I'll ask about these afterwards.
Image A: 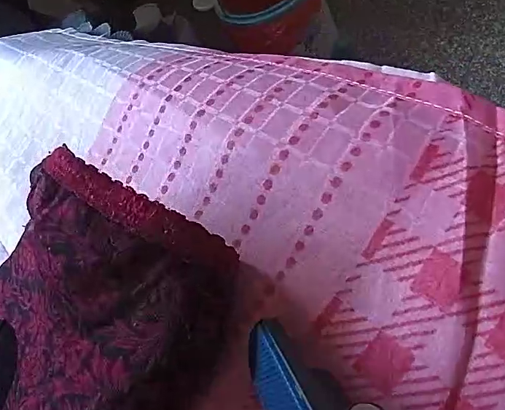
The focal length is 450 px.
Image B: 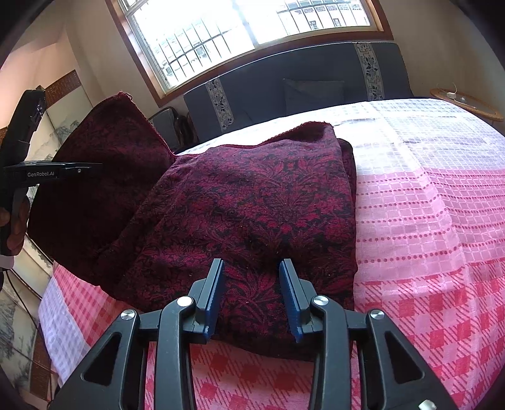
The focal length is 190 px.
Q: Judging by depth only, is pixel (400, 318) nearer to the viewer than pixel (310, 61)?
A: yep
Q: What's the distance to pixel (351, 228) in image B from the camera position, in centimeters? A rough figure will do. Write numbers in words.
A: eleven centimetres
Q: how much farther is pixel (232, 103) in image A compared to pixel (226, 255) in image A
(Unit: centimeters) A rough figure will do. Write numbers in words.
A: four centimetres
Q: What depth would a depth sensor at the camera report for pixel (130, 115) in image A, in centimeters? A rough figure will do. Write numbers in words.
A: twenty-one centimetres
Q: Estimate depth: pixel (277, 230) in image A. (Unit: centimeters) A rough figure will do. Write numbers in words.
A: fifteen centimetres
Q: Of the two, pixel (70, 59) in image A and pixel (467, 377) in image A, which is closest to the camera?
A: pixel (467, 377) in image A
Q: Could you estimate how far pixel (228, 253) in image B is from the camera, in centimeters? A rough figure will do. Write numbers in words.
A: thirteen centimetres
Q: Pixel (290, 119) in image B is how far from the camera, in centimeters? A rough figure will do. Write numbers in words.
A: forty-three centimetres
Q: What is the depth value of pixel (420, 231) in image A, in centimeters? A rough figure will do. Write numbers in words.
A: thirteen centimetres
